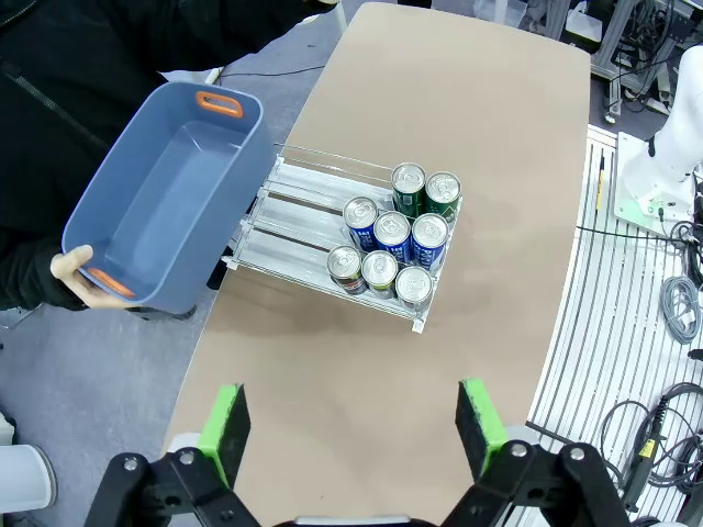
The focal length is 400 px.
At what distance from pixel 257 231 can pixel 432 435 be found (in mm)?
483

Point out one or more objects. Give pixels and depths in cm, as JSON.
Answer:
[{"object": "dispenser", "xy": [298, 214], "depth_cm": 73.0}, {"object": "bin", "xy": [166, 198], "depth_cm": 55.6}]

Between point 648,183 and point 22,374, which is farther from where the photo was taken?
point 22,374

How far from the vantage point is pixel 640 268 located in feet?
2.392

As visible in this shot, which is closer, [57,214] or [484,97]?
[57,214]

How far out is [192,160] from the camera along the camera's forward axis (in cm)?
57.0

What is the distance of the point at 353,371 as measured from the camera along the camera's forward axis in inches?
25.39

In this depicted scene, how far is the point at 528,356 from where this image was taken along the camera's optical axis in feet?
1.989

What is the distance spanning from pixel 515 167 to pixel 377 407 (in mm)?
505

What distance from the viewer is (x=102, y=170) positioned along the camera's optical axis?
1.552 ft

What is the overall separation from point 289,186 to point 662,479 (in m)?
1.025

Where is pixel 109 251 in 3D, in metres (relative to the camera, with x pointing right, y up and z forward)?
(-0.378, 0.022, 0.530)

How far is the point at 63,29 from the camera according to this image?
1.314ft

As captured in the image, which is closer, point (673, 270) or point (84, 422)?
point (673, 270)

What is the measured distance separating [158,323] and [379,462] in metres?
1.462

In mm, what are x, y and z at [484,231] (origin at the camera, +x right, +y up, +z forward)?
(232, 62, 673)

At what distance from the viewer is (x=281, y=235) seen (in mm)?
725

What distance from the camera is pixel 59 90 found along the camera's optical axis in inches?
17.33
